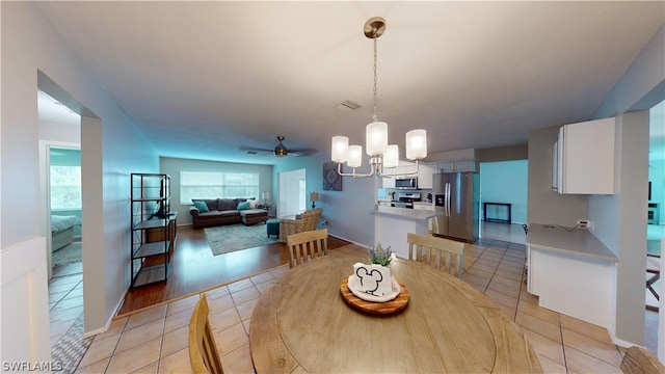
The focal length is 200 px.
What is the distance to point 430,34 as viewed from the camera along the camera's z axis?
47.9 inches

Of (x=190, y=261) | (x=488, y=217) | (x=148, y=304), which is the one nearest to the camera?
(x=148, y=304)

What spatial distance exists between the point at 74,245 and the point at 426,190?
7.92 metres

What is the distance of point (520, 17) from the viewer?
42.9 inches

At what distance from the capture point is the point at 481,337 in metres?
0.87

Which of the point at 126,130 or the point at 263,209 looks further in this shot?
the point at 263,209

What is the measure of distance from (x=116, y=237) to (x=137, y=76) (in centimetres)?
173

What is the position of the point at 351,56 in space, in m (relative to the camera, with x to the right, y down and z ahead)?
(0.13, -0.91, 1.42)

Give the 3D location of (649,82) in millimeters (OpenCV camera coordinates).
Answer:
(2069, -681, 1325)

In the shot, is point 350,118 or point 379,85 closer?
point 379,85

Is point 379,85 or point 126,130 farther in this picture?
point 126,130

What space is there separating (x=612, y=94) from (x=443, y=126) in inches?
57.5

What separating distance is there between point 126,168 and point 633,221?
203 inches

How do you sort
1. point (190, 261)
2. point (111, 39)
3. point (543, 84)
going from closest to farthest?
point (111, 39) → point (543, 84) → point (190, 261)

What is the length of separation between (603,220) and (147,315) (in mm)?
4874

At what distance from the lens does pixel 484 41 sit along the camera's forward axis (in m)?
1.26

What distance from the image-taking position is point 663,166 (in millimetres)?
5898

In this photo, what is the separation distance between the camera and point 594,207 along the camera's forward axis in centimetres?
248

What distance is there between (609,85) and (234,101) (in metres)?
3.51

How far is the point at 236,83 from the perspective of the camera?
1.78 metres

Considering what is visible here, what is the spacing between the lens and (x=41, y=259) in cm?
108

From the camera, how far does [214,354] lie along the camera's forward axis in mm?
894

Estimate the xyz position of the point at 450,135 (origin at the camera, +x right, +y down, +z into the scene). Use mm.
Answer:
(2008, -876, 3461)
